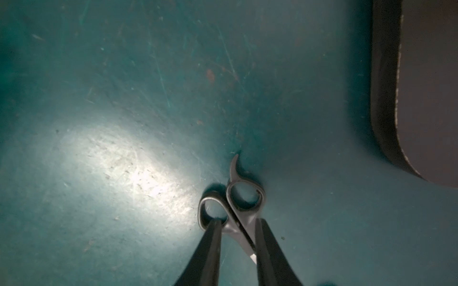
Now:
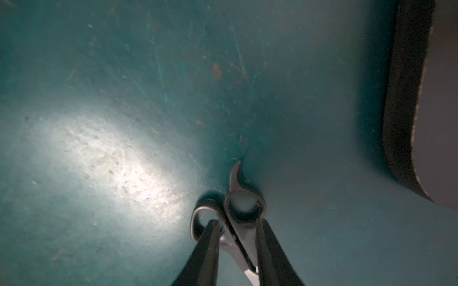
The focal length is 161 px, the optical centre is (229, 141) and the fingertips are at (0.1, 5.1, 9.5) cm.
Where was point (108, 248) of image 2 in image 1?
[129, 239]
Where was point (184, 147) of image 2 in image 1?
[188, 145]
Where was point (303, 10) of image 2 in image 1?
[283, 13]
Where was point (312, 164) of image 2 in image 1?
[306, 153]
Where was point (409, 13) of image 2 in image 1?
[382, 5]
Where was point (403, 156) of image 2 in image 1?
[391, 138]
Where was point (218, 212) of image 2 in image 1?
[221, 202]
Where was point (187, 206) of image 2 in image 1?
[194, 198]
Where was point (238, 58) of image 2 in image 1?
[228, 63]
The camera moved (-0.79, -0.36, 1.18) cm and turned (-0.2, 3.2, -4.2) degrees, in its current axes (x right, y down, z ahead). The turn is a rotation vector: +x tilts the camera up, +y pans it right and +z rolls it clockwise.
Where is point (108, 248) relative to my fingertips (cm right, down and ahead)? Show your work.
Match in image 1: (129, 239)
Lens distortion: small
Without the rotation = (129, 239) rotated by (0.2, -3.2, 4.2) degrees = (109, 234)
Shift in y = 234 − 248 = -14 px
Pixels from centre = 234 − 141 = 93 px
Depth = (focal length × move down − pixels from centre × move ahead) ÷ shift = (161 × (-0.36) − 93 × 1.18) ÷ (-14) = (-57.96 − 109.74) ÷ (-14) = -167.7 ÷ (-14) = 12.0 cm
Right of the camera ≈ -9.1 cm
Down from the camera ≈ 7.5 cm
From the fingertips = (right, down, depth) − fingertips = (-9.1, 7.5, 12.0) − (0.1, 5.1, 9.5) = (-9.2, 2.4, 2.5) cm
Between the fingers? no
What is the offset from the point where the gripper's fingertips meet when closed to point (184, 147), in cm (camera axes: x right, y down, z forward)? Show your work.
Match in image 1: (188, 145)
Lens distortion: small
Without the rotation = (188, 145) rotated by (0.2, -3.2, 4.2) degrees = (178, 141)
Shift in x = 178 − 184 = -6 px, too small to triangulate
Depth by eye ≈ 10.3 cm
Right of the camera = (x − centre x) × depth ÷ focal length = (184 − 229) × 10.3 ÷ 161 = -2.9 cm
Down from the camera = (y − centre y) × depth ÷ focal length = (147 − 141) × 10.3 ÷ 161 = 0.4 cm
From the fingertips = (right, down, depth) − fingertips = (-2.9, 0.4, 10.3) − (0.1, 5.1, 9.5) = (-3.0, -4.7, 0.8) cm
Between the fingers? no
